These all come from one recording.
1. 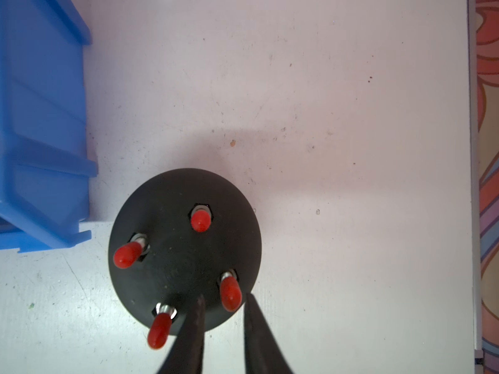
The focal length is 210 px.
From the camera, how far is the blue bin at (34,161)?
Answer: 126 mm
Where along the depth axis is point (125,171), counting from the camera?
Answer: 217 mm
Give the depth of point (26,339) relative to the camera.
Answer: 191 mm
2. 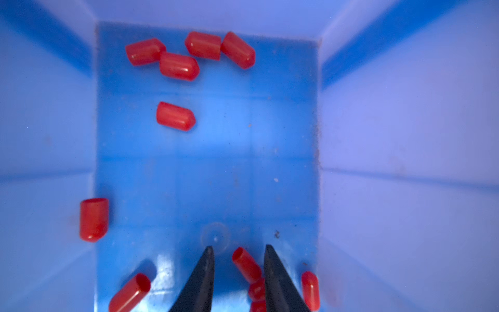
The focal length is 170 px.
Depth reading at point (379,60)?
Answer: 68 mm
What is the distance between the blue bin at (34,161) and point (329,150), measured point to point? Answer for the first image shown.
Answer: 285 mm
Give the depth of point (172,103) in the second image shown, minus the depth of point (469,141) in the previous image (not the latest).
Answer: -220 mm
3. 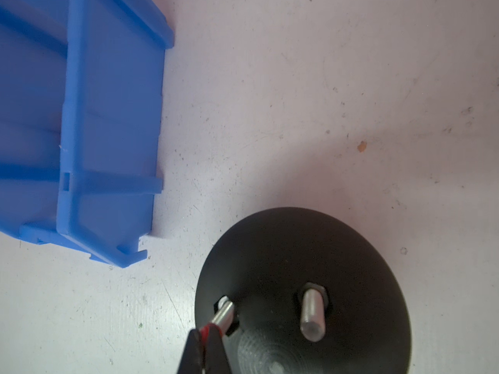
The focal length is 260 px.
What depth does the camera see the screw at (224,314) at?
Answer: 114 mm
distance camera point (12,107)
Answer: 218 mm
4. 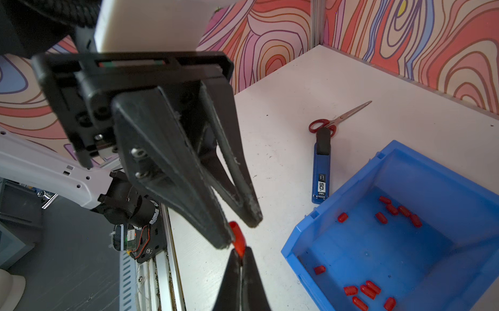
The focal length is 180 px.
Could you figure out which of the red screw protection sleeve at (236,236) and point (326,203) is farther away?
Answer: point (326,203)
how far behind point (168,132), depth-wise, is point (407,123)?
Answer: 347 mm
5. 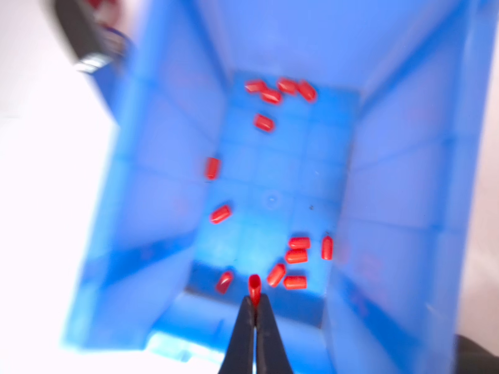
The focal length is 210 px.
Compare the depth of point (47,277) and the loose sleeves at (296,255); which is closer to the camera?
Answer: the loose sleeves at (296,255)
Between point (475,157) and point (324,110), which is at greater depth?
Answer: point (324,110)
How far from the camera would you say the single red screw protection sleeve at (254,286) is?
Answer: 97 mm
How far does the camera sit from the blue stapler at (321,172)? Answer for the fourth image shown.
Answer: 372 mm
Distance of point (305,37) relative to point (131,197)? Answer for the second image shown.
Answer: 133 mm
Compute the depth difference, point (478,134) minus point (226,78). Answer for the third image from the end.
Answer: -39 mm
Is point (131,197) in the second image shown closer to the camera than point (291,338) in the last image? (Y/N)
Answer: Y
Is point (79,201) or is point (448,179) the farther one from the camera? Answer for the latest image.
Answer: point (79,201)
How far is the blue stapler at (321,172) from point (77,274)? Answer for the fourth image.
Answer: 605 mm
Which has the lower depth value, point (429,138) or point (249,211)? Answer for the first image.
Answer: point (249,211)
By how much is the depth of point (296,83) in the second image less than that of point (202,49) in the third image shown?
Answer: 141 mm
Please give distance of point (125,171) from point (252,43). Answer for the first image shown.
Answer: 208 mm
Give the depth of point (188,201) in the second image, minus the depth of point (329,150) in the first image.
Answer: -174 mm
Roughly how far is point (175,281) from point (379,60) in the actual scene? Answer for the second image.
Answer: 137 mm
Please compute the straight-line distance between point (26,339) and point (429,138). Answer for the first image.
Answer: 521 mm
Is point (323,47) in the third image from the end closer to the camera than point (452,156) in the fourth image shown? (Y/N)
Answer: Y
